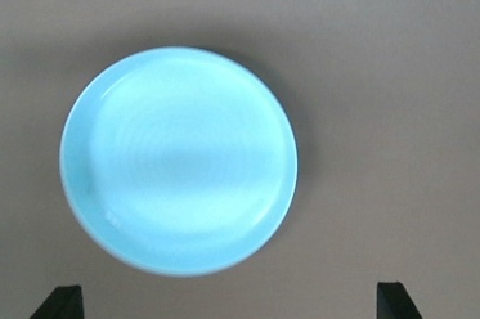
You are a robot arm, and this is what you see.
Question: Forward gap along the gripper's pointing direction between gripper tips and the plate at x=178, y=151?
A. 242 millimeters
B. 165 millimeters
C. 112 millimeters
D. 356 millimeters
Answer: A

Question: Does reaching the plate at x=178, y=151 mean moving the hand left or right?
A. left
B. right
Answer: A

